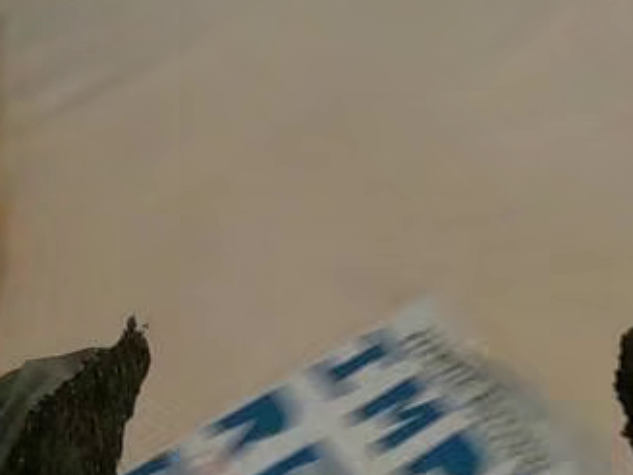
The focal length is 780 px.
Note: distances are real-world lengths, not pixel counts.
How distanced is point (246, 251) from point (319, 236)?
0.044 m

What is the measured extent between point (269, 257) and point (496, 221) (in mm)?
133

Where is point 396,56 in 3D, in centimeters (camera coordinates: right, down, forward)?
(5.6, -12.6, 56.3)

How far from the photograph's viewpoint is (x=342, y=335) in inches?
16.12

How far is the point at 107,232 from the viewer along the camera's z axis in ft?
1.551

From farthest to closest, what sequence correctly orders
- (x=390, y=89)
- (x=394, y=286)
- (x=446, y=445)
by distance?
1. (x=390, y=89)
2. (x=394, y=286)
3. (x=446, y=445)

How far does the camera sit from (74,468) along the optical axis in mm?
82

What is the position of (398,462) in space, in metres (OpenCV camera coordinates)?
(0.037, 0.102, 0.347)

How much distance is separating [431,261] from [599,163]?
128 mm

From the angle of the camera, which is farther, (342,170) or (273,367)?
(342,170)

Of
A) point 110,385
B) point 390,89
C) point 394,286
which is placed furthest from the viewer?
point 390,89

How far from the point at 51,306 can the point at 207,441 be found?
0.441 feet

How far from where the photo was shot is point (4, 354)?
419 millimetres

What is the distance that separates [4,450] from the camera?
0.068m

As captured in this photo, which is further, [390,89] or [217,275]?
[390,89]

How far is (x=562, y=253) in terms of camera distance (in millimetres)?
433

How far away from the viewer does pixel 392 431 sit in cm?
36.0

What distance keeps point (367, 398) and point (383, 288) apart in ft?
0.240

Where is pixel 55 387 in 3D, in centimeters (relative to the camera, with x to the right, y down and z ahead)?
(-2.7, 1.6, 7.9)

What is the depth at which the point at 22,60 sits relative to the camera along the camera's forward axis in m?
0.600

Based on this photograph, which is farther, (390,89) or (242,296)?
(390,89)

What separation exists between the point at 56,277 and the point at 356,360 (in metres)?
0.187

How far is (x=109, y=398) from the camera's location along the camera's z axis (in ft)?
0.317
